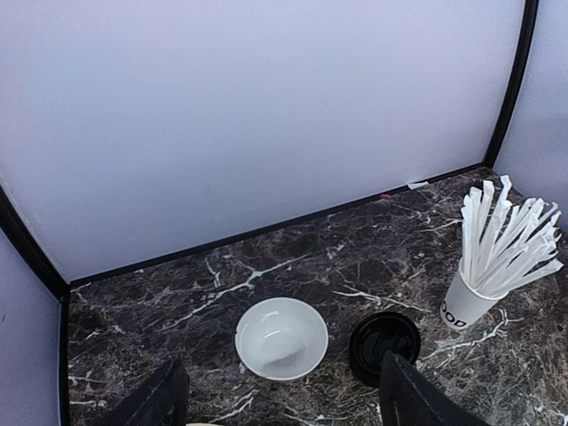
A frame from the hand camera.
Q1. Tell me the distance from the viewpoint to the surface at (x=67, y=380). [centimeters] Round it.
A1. The depth is 35 centimeters.

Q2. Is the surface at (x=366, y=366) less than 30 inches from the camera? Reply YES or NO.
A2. YES

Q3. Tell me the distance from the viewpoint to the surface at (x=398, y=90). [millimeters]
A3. 532 millimeters or so.

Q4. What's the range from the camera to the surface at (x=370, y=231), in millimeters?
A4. Somewhere near 580 millimeters.

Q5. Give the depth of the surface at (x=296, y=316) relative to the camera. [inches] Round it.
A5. Maybe 16 inches.

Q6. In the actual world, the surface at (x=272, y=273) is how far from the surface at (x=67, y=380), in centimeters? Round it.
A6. Roughly 39 centimeters.

